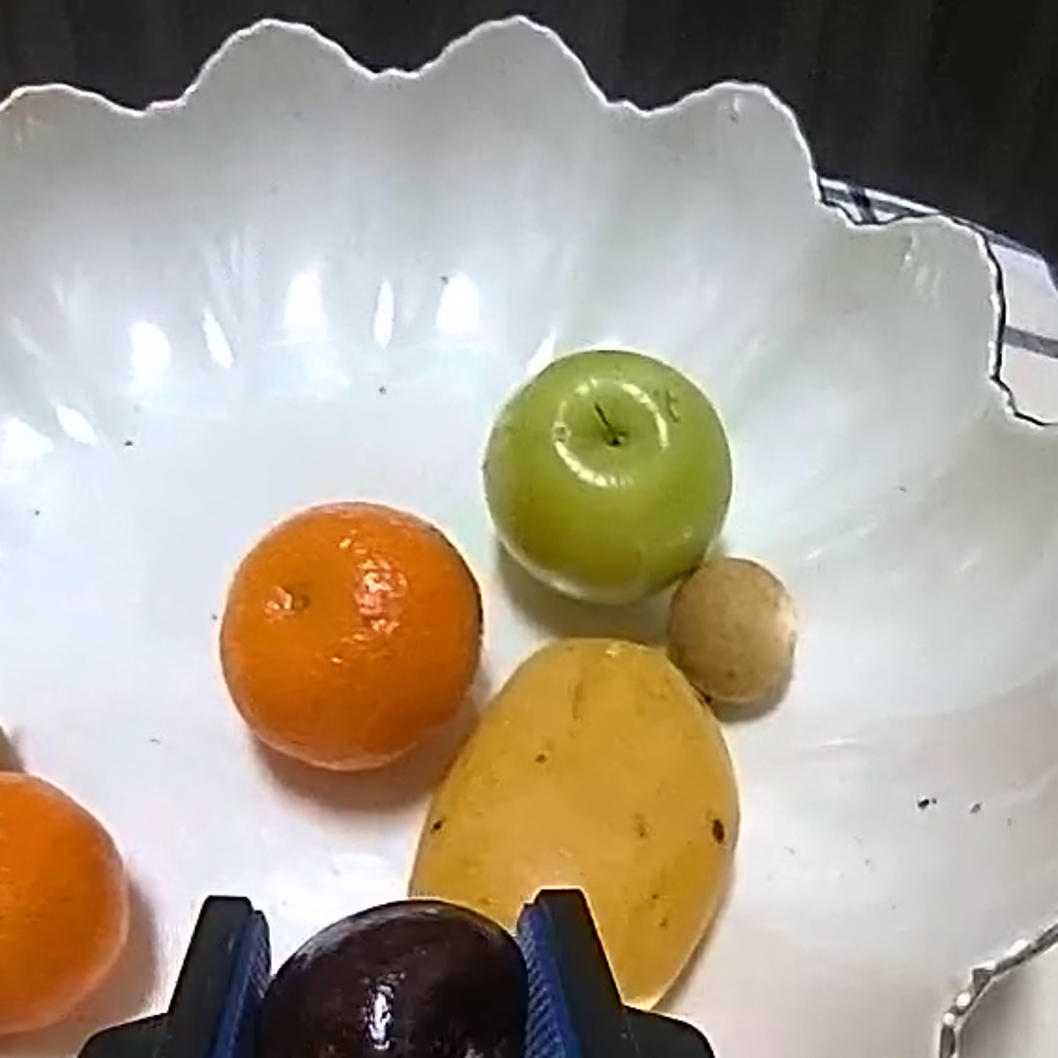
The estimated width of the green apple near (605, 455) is 4.6 cm.
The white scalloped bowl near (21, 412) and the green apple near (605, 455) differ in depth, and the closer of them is the green apple.
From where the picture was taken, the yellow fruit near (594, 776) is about 17.4 cm away.
